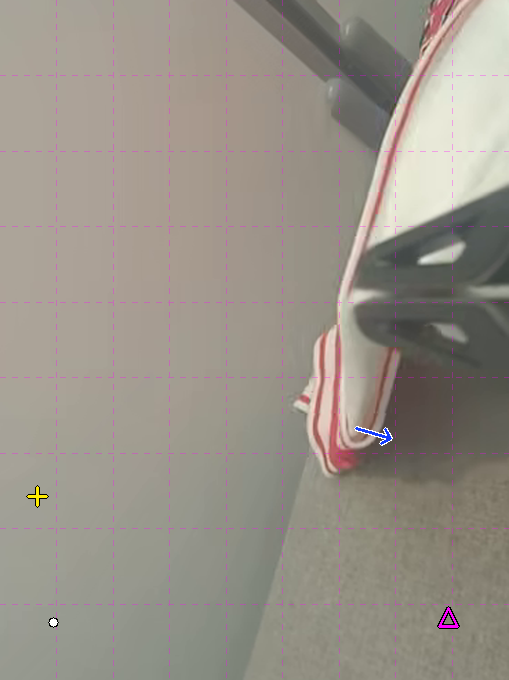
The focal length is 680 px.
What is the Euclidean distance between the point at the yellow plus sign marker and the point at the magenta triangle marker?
Straight line: 0.24 metres.
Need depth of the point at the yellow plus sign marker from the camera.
The point at the yellow plus sign marker sits about 0.37 metres away.
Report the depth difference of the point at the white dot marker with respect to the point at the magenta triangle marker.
My estimate is 0.18 metres.
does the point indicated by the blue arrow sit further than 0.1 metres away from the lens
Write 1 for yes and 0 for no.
1
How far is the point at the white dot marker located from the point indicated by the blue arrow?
0.23 metres
